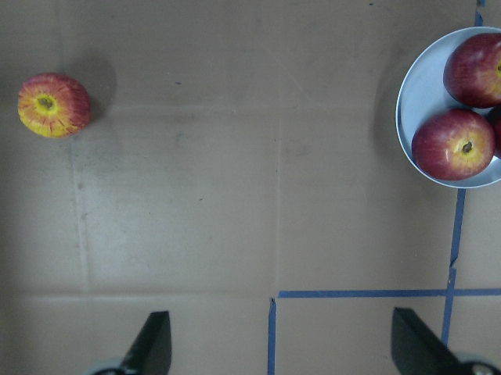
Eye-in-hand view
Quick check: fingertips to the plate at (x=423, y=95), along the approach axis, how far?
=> 28.7 centimeters
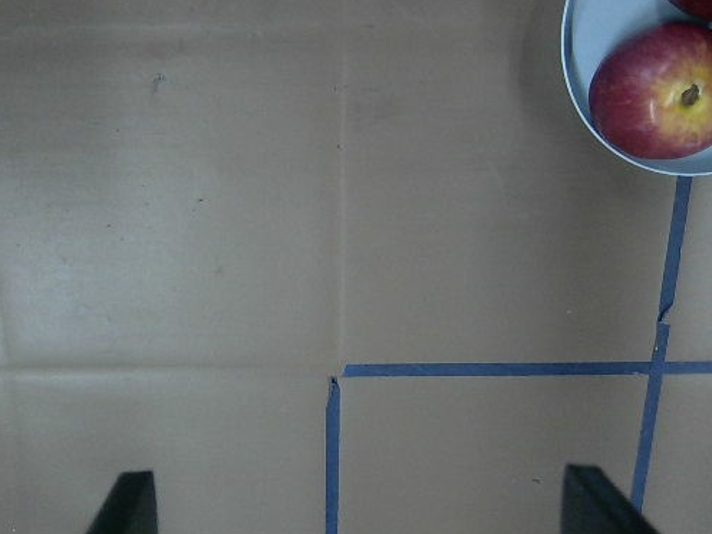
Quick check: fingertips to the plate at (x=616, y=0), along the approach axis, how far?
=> 27.7 centimeters
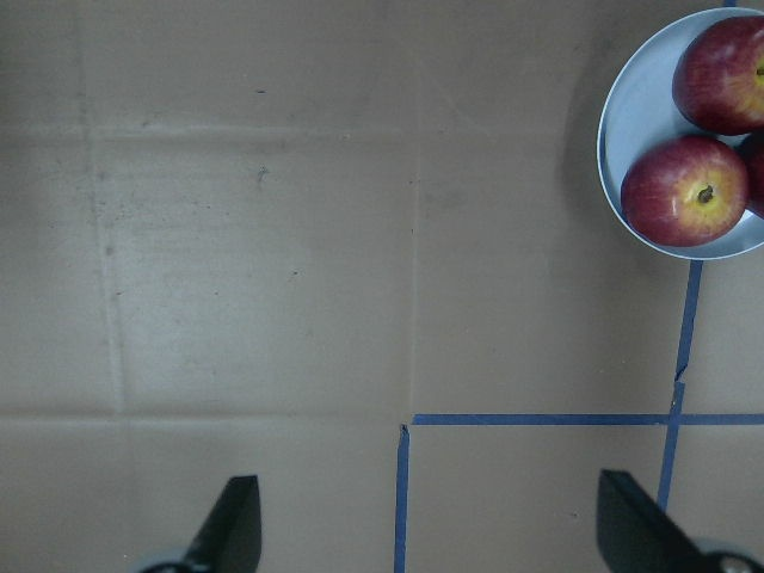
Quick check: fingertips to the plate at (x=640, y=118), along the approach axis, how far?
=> 28.2 centimeters
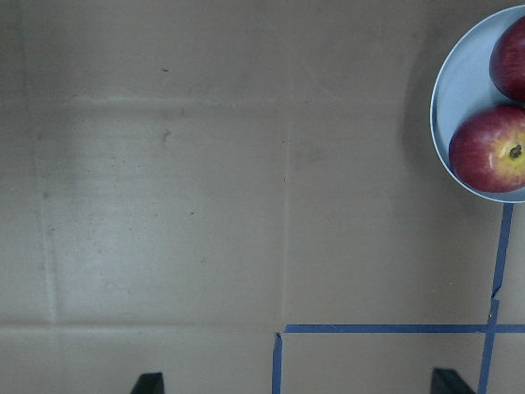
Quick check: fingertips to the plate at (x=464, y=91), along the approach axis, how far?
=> 28.2 centimeters
